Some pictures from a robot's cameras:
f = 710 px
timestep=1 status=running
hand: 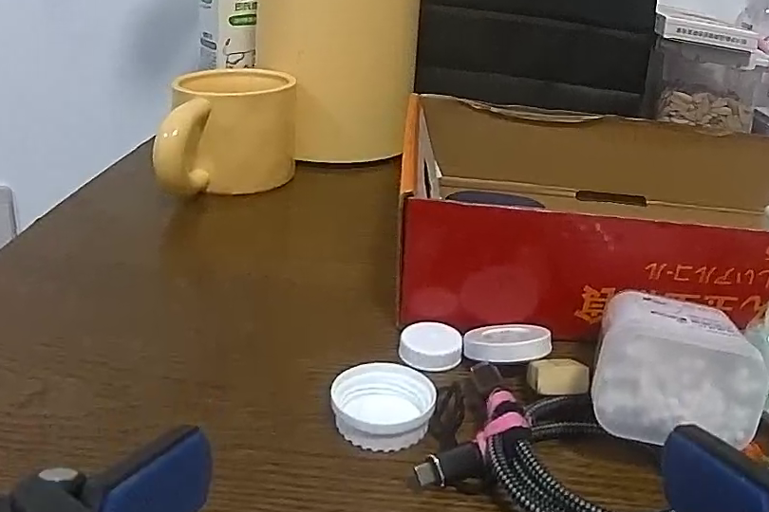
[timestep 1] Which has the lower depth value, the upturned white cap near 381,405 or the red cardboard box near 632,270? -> upturned white cap
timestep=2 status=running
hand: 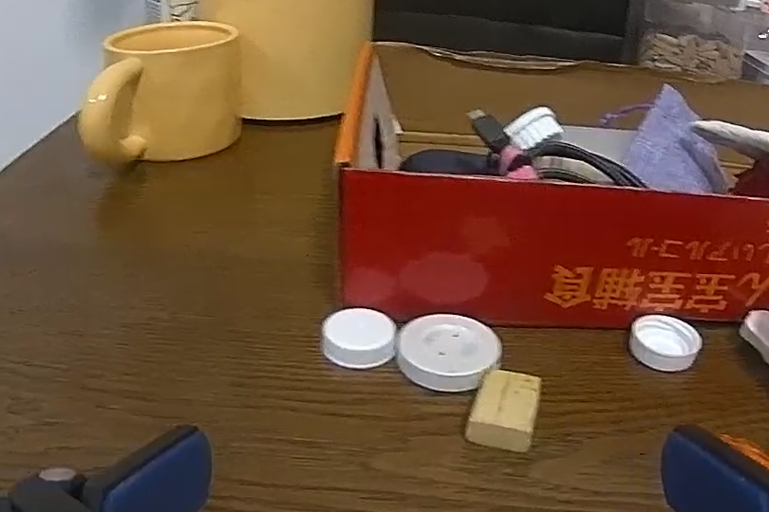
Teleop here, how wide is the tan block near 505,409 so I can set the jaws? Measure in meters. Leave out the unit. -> 0.023
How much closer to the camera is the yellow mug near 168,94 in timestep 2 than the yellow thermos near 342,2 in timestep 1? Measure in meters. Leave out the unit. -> 0.104
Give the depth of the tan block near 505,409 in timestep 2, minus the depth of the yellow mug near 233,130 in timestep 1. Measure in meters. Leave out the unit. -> -0.238
